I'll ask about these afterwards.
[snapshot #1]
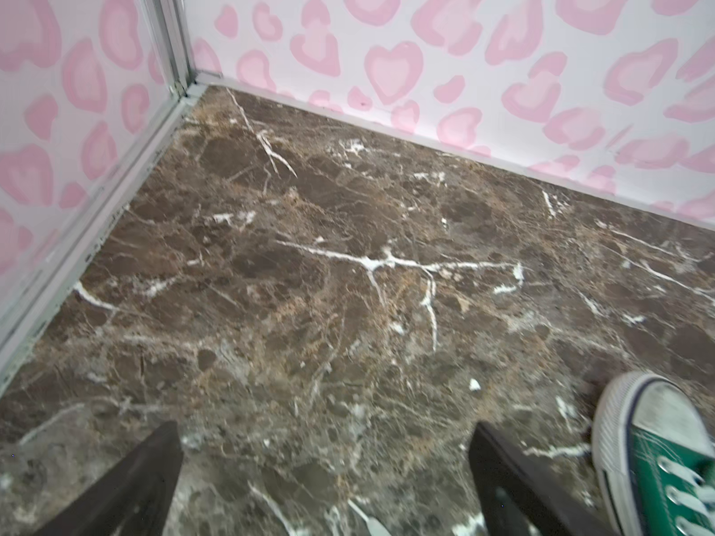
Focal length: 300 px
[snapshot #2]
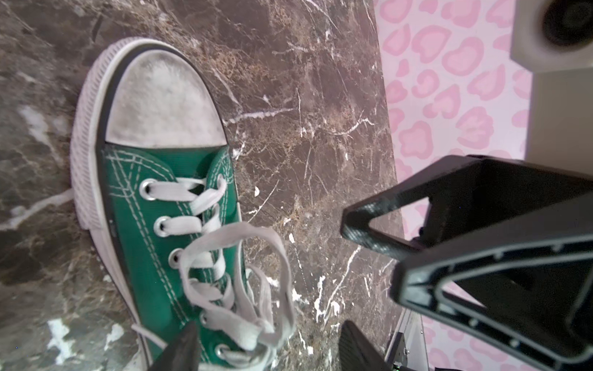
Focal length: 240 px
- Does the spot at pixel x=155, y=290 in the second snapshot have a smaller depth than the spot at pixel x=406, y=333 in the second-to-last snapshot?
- Yes.
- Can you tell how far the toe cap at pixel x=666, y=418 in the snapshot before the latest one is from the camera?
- Roughly 27 cm.
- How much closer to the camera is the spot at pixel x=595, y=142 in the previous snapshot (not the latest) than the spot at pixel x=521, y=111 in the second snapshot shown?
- 13 cm.
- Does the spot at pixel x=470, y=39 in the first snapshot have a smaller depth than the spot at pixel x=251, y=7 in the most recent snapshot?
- No.
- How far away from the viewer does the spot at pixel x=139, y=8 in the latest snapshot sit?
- Roughly 15 cm.
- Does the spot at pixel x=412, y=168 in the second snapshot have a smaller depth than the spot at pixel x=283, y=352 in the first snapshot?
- No.
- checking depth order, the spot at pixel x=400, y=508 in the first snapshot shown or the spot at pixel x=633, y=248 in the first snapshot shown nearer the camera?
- The spot at pixel x=400, y=508 in the first snapshot shown.
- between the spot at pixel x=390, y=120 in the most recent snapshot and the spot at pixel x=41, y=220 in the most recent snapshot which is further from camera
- The spot at pixel x=390, y=120 in the most recent snapshot.
